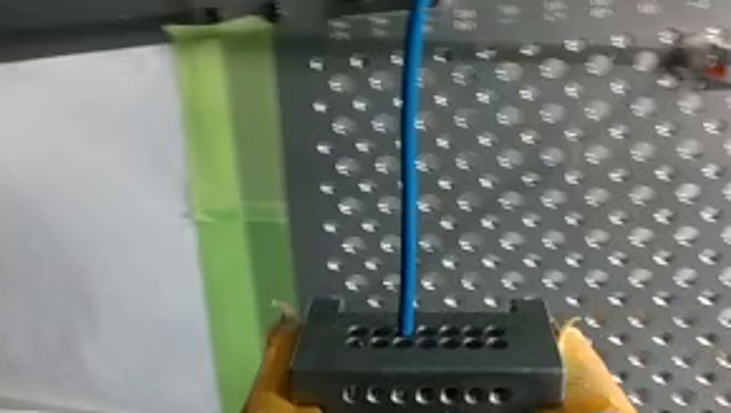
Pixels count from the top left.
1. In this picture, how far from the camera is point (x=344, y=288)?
390mm
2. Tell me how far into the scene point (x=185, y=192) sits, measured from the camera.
402mm
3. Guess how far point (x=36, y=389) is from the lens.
454mm
